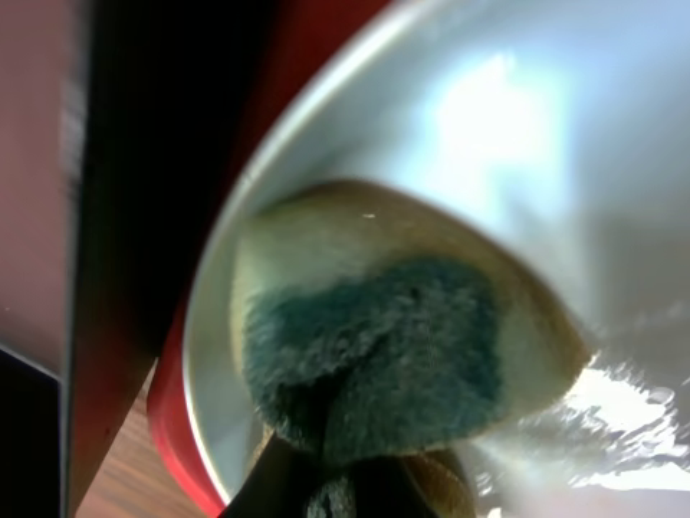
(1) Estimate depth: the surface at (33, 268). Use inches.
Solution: ~4.3 in.
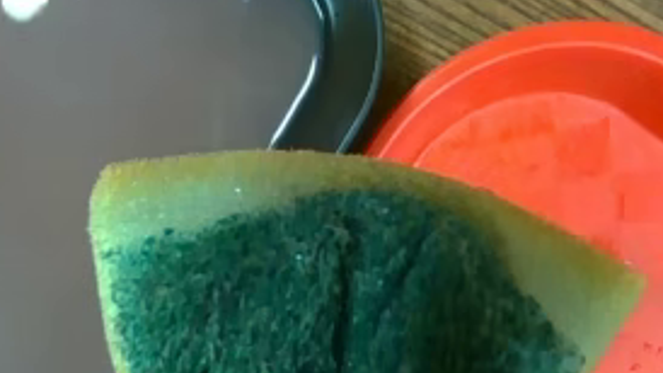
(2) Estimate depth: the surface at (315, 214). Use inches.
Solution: ~3.1 in.
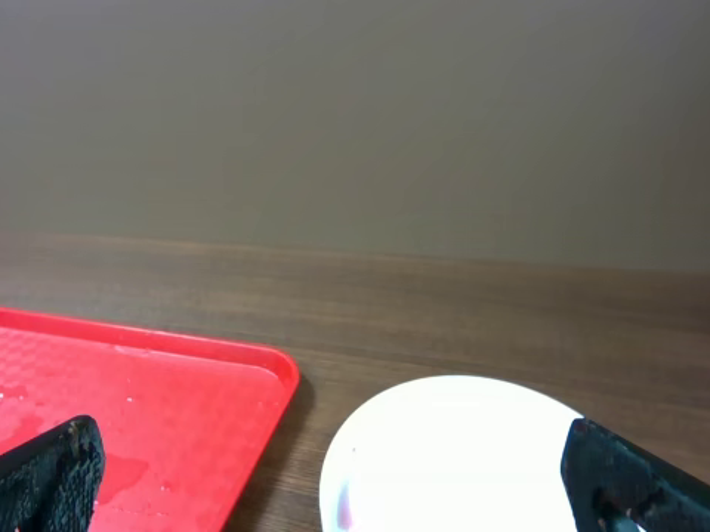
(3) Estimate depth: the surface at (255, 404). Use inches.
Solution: ~14.6 in.
